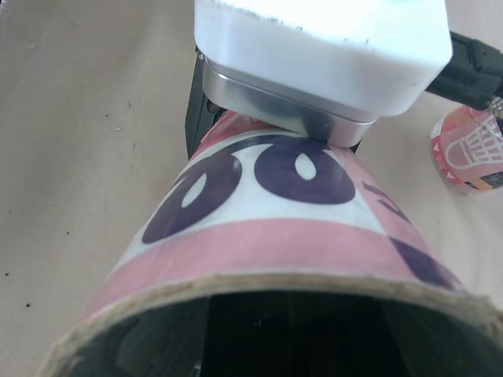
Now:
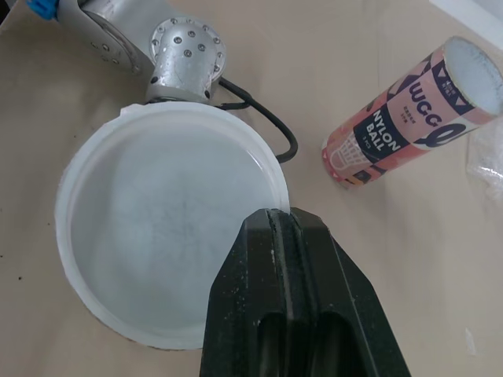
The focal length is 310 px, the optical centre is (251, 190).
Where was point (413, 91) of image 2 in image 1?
out of view
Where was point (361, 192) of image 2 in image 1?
[486, 199]
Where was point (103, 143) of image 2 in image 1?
moved
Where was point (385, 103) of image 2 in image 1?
out of view
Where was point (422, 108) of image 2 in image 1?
out of view
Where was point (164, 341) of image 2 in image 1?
moved
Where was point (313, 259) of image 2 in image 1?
on the gripper
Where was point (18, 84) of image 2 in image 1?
[44, 49]
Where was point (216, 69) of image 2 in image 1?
moved
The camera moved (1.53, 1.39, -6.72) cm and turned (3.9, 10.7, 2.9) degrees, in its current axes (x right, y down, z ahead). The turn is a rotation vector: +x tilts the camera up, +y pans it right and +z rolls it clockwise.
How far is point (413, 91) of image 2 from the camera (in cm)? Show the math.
In image 1: out of view, so can't triangulate
Depth by eye ≈ 22.0 cm
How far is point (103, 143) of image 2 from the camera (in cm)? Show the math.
In image 1: it moved, so can't triangulate
Depth by eye ≈ 9.3 cm
